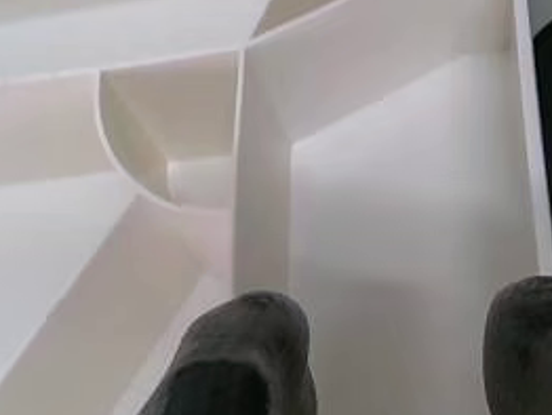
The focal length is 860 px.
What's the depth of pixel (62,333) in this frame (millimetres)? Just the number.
150
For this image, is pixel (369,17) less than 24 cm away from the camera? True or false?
true
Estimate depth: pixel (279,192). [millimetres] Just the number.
166
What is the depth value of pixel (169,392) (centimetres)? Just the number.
7.4
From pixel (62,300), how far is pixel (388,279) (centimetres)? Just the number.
5.7
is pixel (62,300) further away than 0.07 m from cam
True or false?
true
